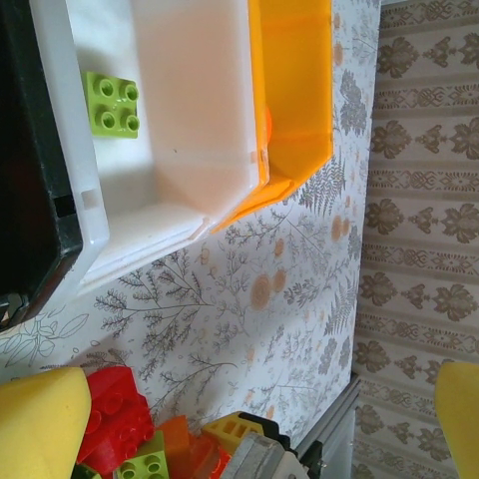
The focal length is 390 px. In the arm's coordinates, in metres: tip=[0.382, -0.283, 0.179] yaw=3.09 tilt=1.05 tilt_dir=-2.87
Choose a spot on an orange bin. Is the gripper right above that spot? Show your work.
Orange bin: pixel (296, 90)
Spot straight below the gripper: (14, 306)
Gap right in the image ≈ 0.227 m
Gap up in the image ≈ 0.116 m
Image right, in the arm's axes = (cos(yaw), sin(yaw)) = (cos(3.09), sin(3.09)) = (-0.999, 0.052)
Image up, in the arm's axes = (-sin(yaw), cos(yaw)) = (-0.052, -0.999)
Move = gap right * image right + gap up * image up = 0.227 * (-0.999, 0.052) + 0.116 * (-0.052, -0.999) = (-0.233, -0.104) m
Target = tip + move = (0.382, -0.283) + (-0.233, -0.104) = (0.149, -0.387) m
Distance to move = sqrt((-0.233)^2 + (-0.104)^2) = 0.255 m
Lined up (within 0.02 m)? 0.255 >= 0.02, so no
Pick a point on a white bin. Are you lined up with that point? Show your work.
White bin: pixel (183, 120)
Spot straight below the gripper: (14, 306)
Gap right in the image ≈ 0.114 m
Gap up in the image ≈ 0.083 m
Image right, in the arm's axes = (cos(yaw), sin(yaw)) = (cos(3.09), sin(3.09)) = (-0.999, 0.052)
Image up, in the arm's axes = (-sin(yaw), cos(yaw)) = (-0.052, -0.999)
Move = gap right * image right + gap up * image up = 0.114 * (-0.999, 0.052) + 0.083 * (-0.052, -0.999) = (-0.118, -0.077) m
Target = tip + move = (0.382, -0.283) + (-0.118, -0.077) = (0.264, -0.360) m
Distance to move = sqrt((-0.118)^2 + (-0.077)^2) = 0.141 m
Lined up (within 0.02 m)? 0.141 >= 0.02, so no
